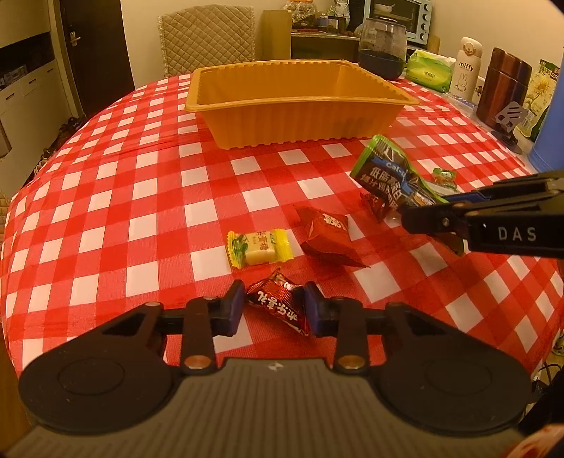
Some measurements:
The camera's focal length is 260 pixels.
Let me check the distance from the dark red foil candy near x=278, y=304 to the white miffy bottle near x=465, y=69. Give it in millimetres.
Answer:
~690 mm.
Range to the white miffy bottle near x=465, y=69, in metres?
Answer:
~0.432 m.
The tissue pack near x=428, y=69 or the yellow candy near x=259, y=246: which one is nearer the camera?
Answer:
The yellow candy.
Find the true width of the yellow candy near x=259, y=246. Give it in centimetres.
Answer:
~2.4 cm.
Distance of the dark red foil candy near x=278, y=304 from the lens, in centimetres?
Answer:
~14.1 cm.
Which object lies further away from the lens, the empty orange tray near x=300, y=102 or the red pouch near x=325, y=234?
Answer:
The empty orange tray.
